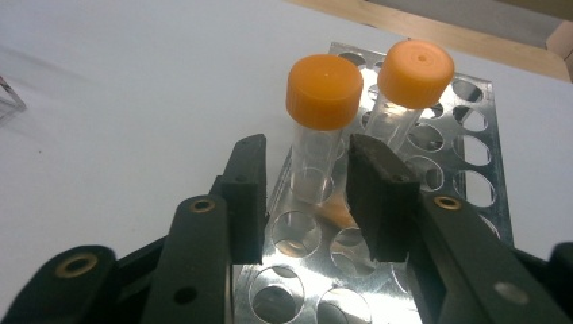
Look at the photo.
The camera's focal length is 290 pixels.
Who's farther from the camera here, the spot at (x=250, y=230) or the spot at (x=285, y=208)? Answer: spot at (x=285, y=208)
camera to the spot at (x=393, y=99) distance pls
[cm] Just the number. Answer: 9.3
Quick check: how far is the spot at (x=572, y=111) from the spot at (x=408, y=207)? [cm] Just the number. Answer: 33.6
